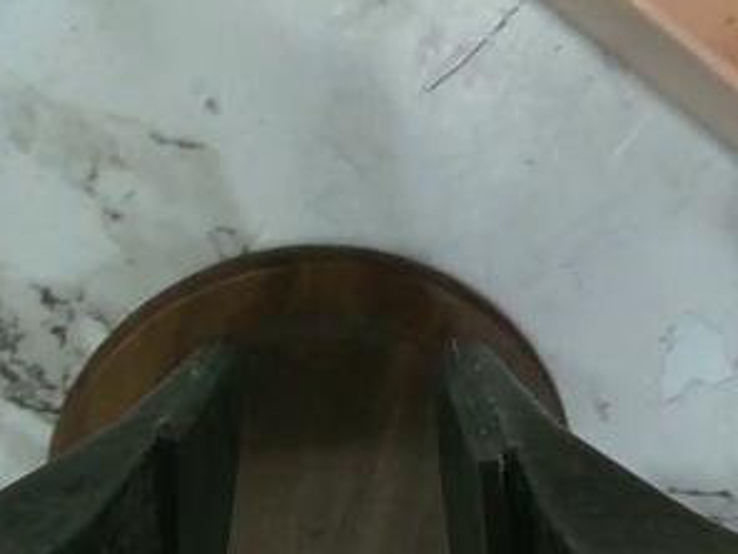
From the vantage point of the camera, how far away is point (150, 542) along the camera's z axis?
0.296ft

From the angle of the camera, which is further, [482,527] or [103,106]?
[103,106]

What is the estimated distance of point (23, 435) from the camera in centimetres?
16.4

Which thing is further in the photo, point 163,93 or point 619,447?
point 619,447

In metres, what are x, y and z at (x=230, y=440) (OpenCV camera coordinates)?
(-0.020, 0.023, 0.140)

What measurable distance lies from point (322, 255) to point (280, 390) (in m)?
0.021

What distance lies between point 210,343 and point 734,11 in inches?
3.62

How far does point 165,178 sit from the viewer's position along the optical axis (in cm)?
15.4

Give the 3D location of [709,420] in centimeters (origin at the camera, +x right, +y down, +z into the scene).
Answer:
(6.2, 2.6, 17.9)

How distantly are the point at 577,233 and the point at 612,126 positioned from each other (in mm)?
19

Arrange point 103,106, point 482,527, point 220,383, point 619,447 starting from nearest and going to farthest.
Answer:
point 482,527
point 220,383
point 103,106
point 619,447

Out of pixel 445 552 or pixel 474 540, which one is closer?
pixel 474 540

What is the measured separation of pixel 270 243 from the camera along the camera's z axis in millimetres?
159

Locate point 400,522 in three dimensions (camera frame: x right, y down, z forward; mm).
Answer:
(5, 37, 150)

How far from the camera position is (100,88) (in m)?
0.148

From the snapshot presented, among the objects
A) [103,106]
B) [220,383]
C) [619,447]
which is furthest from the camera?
[619,447]

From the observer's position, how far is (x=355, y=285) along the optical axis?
0.470 ft

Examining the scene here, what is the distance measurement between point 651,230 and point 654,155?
0.042 feet

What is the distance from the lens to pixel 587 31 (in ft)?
0.494

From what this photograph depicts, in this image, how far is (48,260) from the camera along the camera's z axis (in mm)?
155

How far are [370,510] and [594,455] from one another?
0.059m

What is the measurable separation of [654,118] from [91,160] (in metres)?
0.091

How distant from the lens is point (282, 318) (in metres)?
0.143
